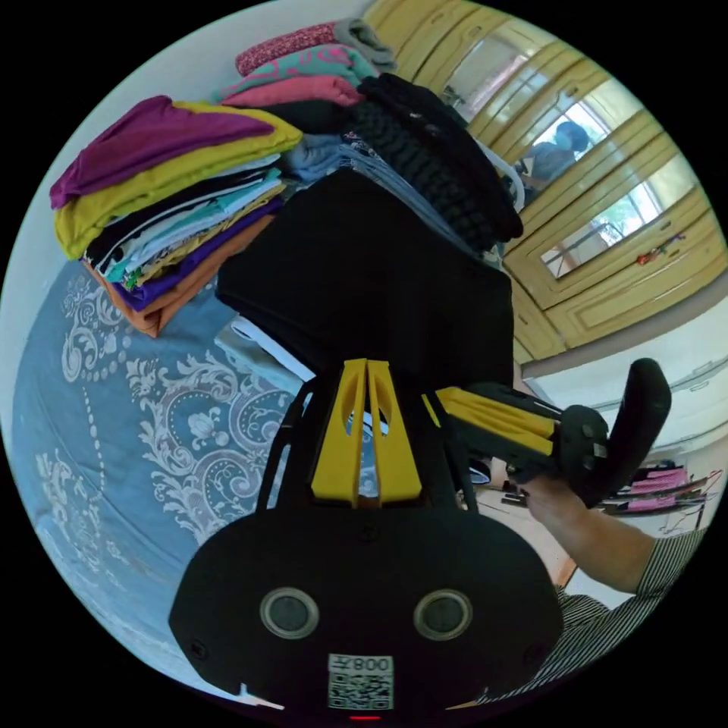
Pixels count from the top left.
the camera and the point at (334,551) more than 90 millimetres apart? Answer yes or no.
No.
